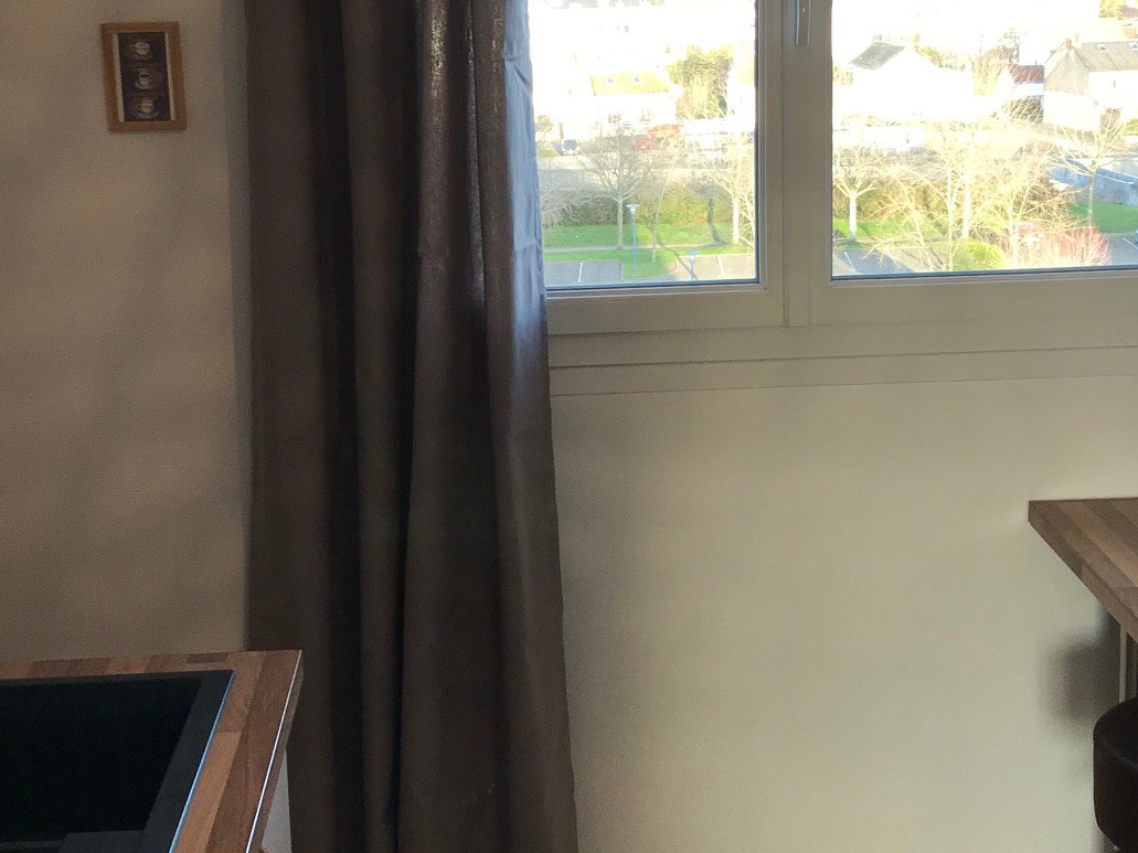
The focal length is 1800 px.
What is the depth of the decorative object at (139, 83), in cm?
279.7
